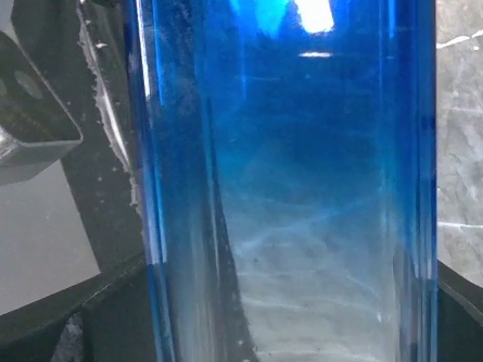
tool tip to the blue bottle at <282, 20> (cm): 8
